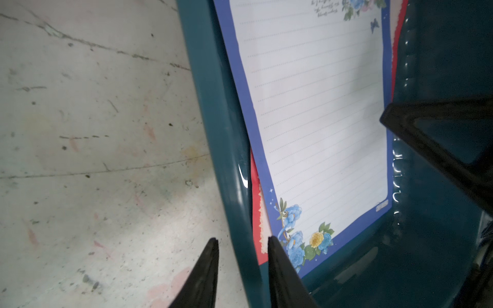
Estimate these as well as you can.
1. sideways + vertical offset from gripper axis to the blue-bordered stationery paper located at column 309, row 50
right: 0.051 metres; up: 0.092 metres
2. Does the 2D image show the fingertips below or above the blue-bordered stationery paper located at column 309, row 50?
below
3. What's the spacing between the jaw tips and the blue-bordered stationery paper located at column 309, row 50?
0.138 metres
